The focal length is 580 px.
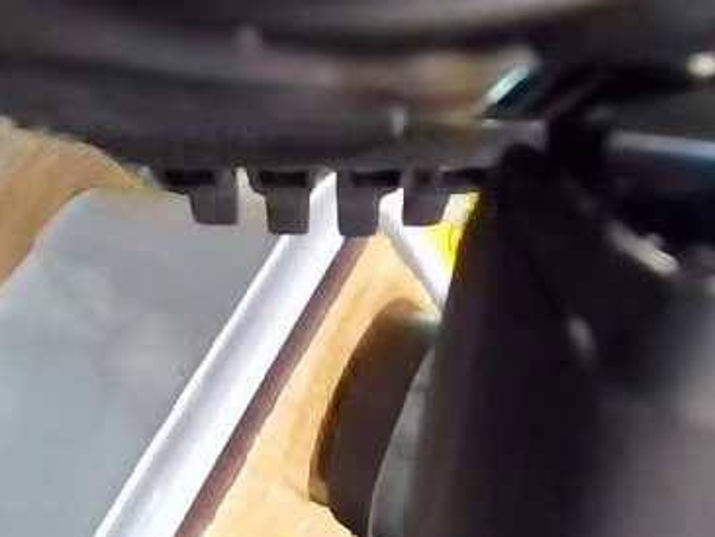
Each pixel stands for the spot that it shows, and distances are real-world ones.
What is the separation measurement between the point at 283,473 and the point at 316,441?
0.027 m

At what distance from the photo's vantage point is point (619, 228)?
0.152 feet

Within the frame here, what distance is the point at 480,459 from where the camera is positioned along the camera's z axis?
56mm

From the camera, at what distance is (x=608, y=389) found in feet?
0.145

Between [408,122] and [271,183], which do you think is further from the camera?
[271,183]

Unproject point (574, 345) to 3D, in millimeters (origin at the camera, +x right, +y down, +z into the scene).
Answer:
(17, 6, 47)

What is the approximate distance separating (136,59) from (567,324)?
41mm

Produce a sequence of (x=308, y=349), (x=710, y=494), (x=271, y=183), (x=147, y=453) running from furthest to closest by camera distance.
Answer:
1. (x=308, y=349)
2. (x=147, y=453)
3. (x=271, y=183)
4. (x=710, y=494)

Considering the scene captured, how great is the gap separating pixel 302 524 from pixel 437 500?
342 millimetres

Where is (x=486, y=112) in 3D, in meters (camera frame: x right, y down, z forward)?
(0.011, -0.014, 0.051)

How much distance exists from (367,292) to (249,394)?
0.095 m

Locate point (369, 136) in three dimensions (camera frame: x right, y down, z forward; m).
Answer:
(0.001, -0.013, 0.057)

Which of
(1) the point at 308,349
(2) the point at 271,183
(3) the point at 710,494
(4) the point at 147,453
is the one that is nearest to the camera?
(3) the point at 710,494

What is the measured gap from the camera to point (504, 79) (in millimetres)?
49

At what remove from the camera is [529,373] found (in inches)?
1.99

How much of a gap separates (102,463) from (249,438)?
0.077m

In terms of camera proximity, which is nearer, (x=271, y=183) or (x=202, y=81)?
(x=202, y=81)

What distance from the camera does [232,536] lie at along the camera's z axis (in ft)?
1.082

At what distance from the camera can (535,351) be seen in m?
0.050

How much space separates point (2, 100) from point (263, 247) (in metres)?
0.278

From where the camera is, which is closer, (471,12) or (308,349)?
(471,12)

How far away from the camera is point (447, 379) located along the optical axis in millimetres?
63

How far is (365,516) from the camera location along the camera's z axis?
34.6 cm
